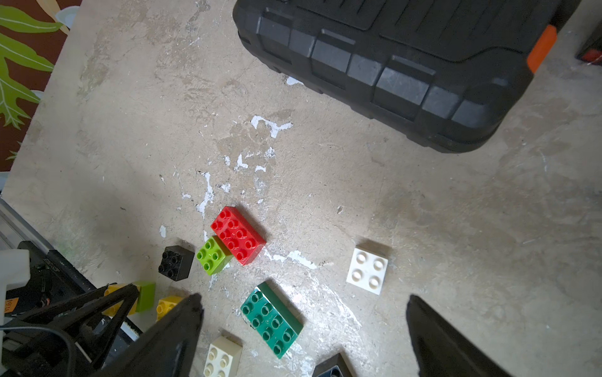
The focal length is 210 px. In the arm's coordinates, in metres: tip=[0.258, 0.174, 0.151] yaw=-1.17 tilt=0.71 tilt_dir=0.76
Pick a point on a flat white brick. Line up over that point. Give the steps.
Flat white brick: pixel (367, 274)
Spot straight below the gripper: (339, 264)
Error right in the picture ≈ 0.029 m
Error up in the picture ≈ -0.004 m
Picture right, in the arm's axes = (cos(yaw), sin(yaw)) = (cos(-1.17), sin(-1.17)) = (0.390, -0.921)
Picture up, in the arm's axes = (-sin(yaw), cos(yaw)) = (0.921, 0.390)
Move = error right × picture right + error up × picture up = 0.029 × (0.390, -0.921) + (-0.004) × (0.921, 0.390) = (0.008, -0.028) m
New position = tip + move = (0.258, 0.174) + (0.008, -0.028) = (0.266, 0.146) m
Length of the move = √(0.008² + (-0.028)²) = 0.029 m
Lined up to begin with (within 0.02 m)? 0.029 ≥ 0.02, so no
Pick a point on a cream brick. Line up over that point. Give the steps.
Cream brick: pixel (223, 357)
Spot straight below the gripper: (339, 264)
Error right in the picture ≈ -0.128 m
Error up in the picture ≈ -0.095 m
Picture right, in the arm's axes = (cos(yaw), sin(yaw)) = (cos(-1.17), sin(-1.17)) = (0.390, -0.921)
Picture up, in the arm's axes = (-sin(yaw), cos(yaw)) = (0.921, 0.390)
Move = error right × picture right + error up × picture up = -0.128 × (0.390, -0.921) + (-0.095) × (0.921, 0.390) = (-0.137, 0.081) m
New position = tip + move = (0.258, 0.174) + (-0.137, 0.081) = (0.121, 0.255) m
Length of the move = √((-0.137)² + 0.081²) = 0.159 m
Lined up to begin with (within 0.02 m)? 0.159 ≥ 0.02, so no
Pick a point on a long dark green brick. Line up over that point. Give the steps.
Long dark green brick: pixel (272, 321)
Spot straight below the gripper: (339, 264)
Error right in the picture ≈ -0.068 m
Error up in the picture ≈ -0.054 m
Picture right, in the arm's axes = (cos(yaw), sin(yaw)) = (cos(-1.17), sin(-1.17)) = (0.390, -0.921)
Picture up, in the arm's axes = (-sin(yaw), cos(yaw)) = (0.921, 0.390)
Move = error right × picture right + error up × picture up = -0.068 × (0.390, -0.921) + (-0.054) × (0.921, 0.390) = (-0.076, 0.042) m
New position = tip + move = (0.258, 0.174) + (-0.076, 0.042) = (0.182, 0.216) m
Length of the move = √((-0.076)² + 0.042²) = 0.087 m
Lined up to begin with (within 0.02 m)? 0.087 ≥ 0.02, so no
